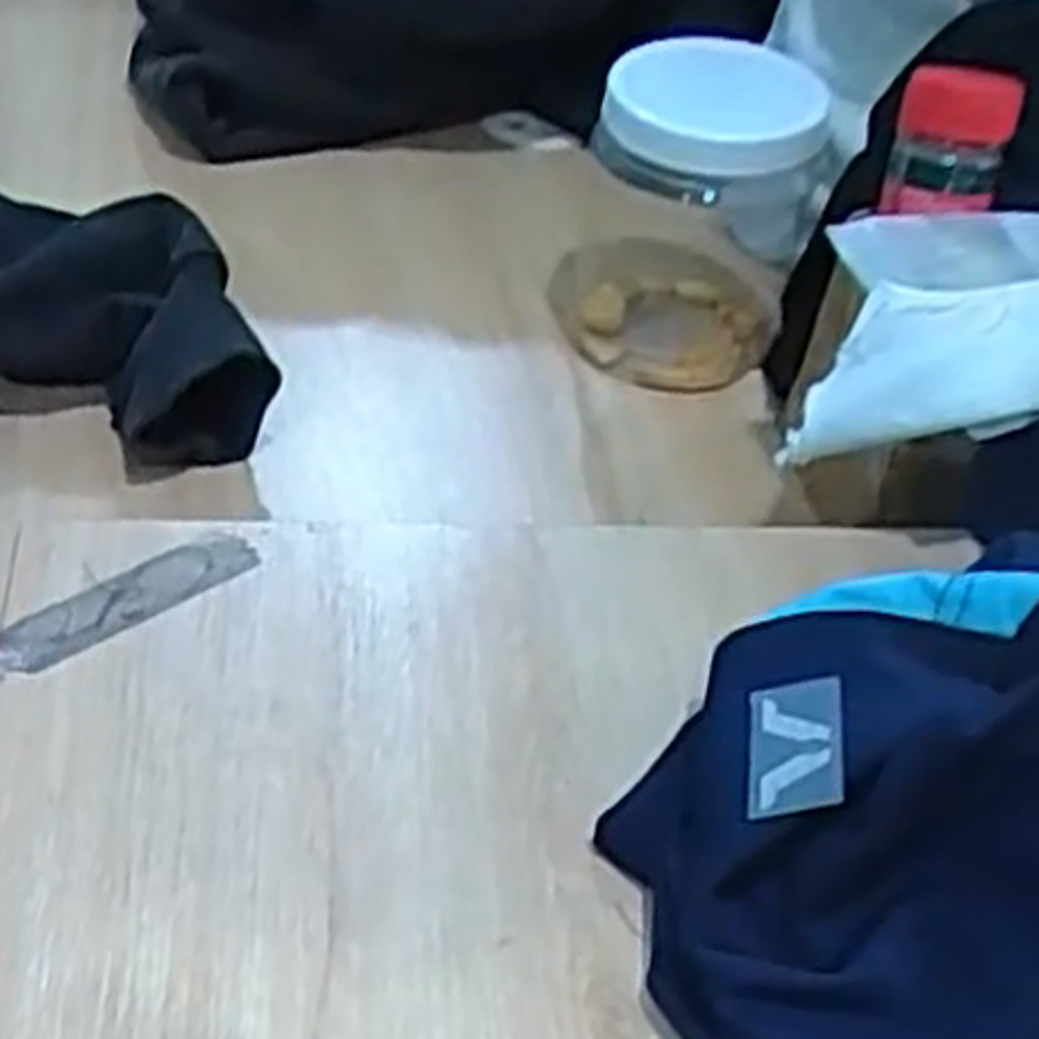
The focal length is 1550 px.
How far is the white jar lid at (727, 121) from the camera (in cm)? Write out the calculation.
Edge pixels: (600, 105), (830, 121)
Actual size: about 9.7 cm
Size in pixels = sqrt((830 - 600)^2 + (121 - 105)^2) = 231 px
Distance from the camera = focal length * actual size / size in pixels = 1550 * 9.7 / 231 = 65.1 cm
